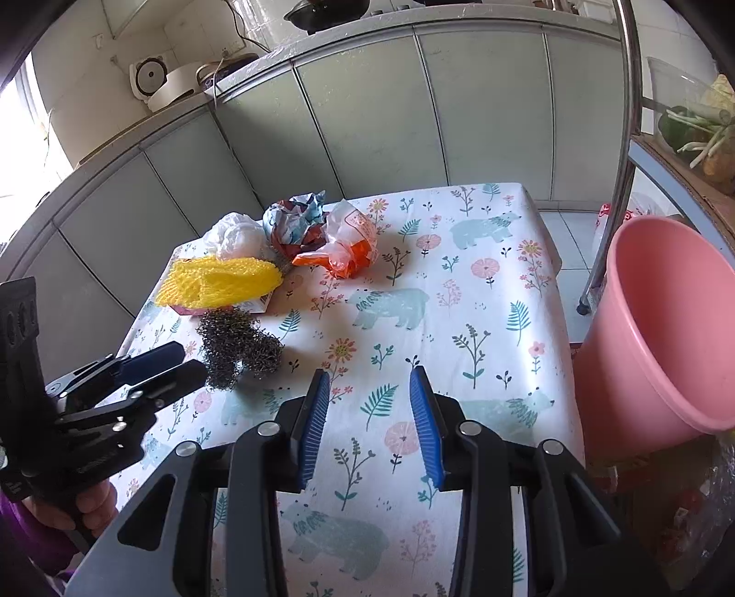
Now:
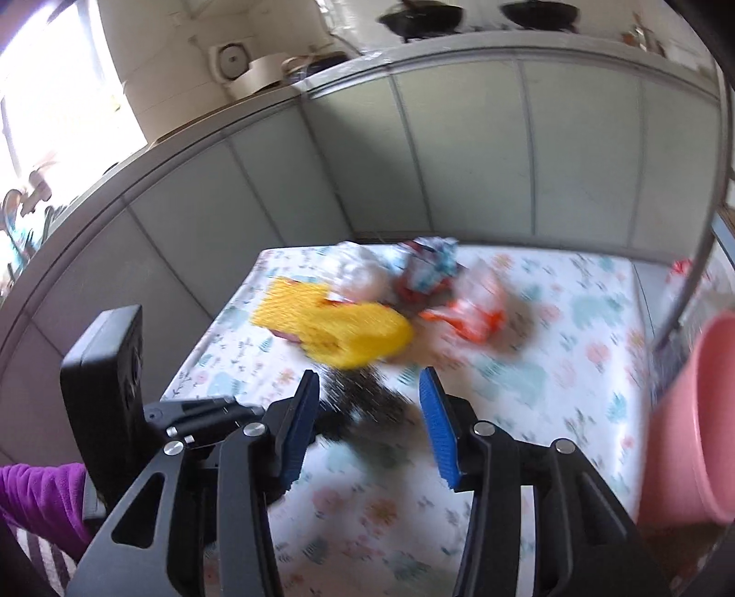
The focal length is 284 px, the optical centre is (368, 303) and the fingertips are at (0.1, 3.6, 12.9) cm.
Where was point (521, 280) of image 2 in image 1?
[397, 219]
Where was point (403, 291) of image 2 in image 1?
[278, 247]
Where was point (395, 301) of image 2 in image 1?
[273, 258]
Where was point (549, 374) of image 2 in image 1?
[430, 295]
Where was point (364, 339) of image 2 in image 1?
[221, 279]
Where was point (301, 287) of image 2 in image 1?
[193, 262]
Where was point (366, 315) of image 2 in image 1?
[233, 265]
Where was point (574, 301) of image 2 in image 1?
[456, 227]
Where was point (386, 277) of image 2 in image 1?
[262, 237]
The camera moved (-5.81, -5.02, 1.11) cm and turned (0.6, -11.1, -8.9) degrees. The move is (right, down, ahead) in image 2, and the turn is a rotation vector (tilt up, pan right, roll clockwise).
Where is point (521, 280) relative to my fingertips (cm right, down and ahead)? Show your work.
Match in image 1: (397, 219)
Lens distortion: too large to triangulate
Depth by eye ≈ 25.6 cm
Right of the camera ≈ 15.4 cm
Down from the camera ≈ -2.3 cm
From the fingertips = (right, down, depth) - fingertips = (15.4, -2.3, 25.6) - (0.1, 3.6, 12.9) = (15.3, -5.9, 12.7) cm
Between the fingers? no
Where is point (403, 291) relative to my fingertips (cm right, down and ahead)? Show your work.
Match in image 1: (278, 247)
Lens distortion: too large to triangulate
Depth by eye ≈ 26.4 cm
Right of the camera = (x - centre x) × depth / focal length = (403 - 368) × 26.4 / 284 = 3.3 cm
Down from the camera = (y - centre y) × depth / focal length = (291 - 303) × 26.4 / 284 = -1.1 cm
From the fingertips = (right, down, depth) - fingertips = (3.3, -1.1, 26.4) - (0.1, 3.6, 12.9) = (3.2, -4.7, 13.5) cm
Between the fingers? no
